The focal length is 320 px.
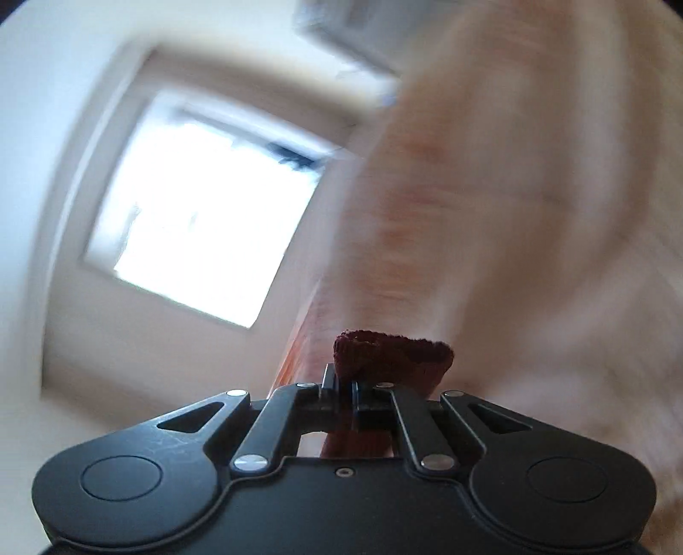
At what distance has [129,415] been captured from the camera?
2.172m

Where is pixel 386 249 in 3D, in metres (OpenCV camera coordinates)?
(0.039, -0.047, 0.327)

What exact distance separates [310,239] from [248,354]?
1.065m

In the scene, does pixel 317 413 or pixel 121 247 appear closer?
pixel 317 413

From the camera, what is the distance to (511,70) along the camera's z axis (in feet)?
0.595

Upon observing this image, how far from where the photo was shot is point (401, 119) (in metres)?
0.300

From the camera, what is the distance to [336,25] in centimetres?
91.9

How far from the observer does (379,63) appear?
3.599 ft

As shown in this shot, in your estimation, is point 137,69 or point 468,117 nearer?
point 468,117

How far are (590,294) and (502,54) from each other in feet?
0.682

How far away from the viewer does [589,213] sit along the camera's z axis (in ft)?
0.494

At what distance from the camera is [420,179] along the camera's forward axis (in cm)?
27.8

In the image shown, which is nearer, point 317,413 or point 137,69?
point 317,413

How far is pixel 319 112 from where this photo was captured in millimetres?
2078

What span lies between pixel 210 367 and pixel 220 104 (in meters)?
2.116

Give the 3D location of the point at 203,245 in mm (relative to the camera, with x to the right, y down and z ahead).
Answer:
(-1239, -413, 2443)

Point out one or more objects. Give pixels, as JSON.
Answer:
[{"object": "window", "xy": [213, 208]}]

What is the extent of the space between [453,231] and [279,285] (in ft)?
7.527
